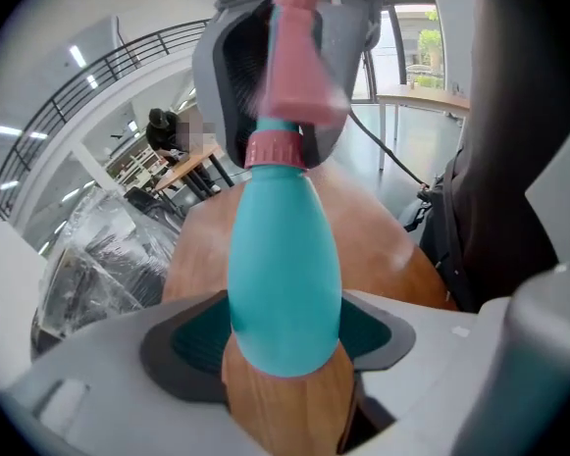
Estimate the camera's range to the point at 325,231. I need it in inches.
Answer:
3.3 inches
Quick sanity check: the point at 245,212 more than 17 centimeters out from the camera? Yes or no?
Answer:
no
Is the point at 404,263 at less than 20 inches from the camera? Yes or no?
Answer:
yes
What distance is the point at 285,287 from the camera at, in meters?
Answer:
0.077 meters
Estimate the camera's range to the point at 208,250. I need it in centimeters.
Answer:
36.3 centimeters
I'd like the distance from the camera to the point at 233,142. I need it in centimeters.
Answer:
6.3 centimeters
